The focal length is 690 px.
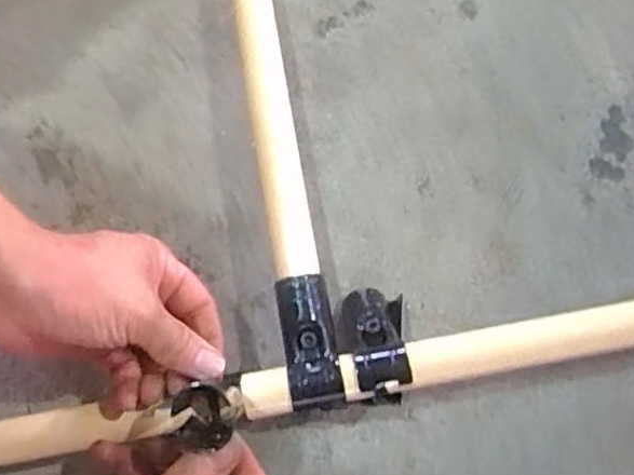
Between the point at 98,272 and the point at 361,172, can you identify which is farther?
the point at 361,172

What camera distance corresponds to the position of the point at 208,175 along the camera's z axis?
1.622 feet

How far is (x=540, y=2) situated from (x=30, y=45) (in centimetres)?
38.9

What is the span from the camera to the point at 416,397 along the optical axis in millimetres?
467

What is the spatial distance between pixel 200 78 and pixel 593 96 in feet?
0.97

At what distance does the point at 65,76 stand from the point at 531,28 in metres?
0.35

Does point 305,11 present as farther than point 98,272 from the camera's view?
Yes

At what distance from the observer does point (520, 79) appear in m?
0.52

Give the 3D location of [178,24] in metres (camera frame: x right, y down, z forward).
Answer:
(-0.104, -0.160, 0.519)

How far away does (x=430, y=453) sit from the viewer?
46.2 centimetres

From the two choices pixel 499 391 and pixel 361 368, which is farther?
pixel 499 391

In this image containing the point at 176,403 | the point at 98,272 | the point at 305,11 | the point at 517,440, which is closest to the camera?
the point at 98,272

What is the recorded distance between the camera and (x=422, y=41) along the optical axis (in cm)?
52.1

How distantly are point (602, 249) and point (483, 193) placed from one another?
94 millimetres

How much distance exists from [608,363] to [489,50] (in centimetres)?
24.2

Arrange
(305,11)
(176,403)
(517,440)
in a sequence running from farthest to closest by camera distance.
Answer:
(305,11) → (517,440) → (176,403)

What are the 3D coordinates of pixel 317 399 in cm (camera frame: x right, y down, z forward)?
(0.0, 9.8, 41.5)

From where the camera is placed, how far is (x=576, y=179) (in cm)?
50.7

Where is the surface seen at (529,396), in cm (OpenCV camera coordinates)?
(14.5, 10.9, 47.3)

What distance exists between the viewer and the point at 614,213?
1.649 feet

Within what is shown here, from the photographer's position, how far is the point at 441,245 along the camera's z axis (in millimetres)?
493

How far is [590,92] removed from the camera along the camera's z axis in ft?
1.71

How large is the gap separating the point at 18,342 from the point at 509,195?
0.34 m
